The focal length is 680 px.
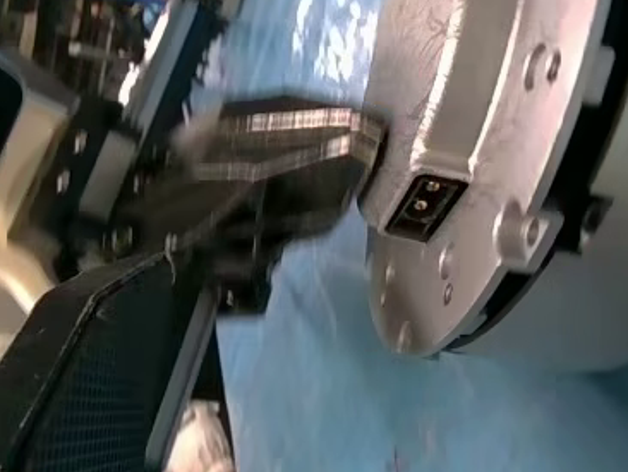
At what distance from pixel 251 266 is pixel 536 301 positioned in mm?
78

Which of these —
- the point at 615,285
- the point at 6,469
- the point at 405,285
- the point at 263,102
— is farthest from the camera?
the point at 263,102

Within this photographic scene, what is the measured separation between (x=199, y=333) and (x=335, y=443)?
0.216ft

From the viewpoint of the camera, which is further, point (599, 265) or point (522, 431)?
point (522, 431)

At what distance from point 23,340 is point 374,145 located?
5.7cm

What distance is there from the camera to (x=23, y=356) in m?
0.069

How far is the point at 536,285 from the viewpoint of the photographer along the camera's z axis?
8.0 cm

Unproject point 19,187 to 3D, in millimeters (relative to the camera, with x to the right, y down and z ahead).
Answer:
(-67, -11, 154)

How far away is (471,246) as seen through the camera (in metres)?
0.084

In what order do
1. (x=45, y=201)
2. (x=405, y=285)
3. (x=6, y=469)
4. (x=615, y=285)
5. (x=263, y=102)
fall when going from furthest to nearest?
(x=45, y=201)
(x=263, y=102)
(x=405, y=285)
(x=615, y=285)
(x=6, y=469)

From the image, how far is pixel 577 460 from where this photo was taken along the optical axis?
0.344 ft

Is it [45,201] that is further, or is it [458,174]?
[45,201]

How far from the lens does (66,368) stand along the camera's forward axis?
66mm

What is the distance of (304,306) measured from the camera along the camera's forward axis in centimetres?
27.0

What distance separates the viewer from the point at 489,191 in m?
0.082

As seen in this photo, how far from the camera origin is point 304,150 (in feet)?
0.359

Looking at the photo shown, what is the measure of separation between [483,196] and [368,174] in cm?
2.7

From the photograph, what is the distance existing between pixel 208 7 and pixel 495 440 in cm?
12.4

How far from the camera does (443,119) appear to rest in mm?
85

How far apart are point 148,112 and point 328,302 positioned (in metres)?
0.106

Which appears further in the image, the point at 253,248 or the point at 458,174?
the point at 253,248

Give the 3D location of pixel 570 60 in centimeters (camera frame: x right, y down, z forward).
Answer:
(2.6, -1.7, 6.7)

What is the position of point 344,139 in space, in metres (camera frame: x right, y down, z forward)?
(0.005, -0.015, 0.106)
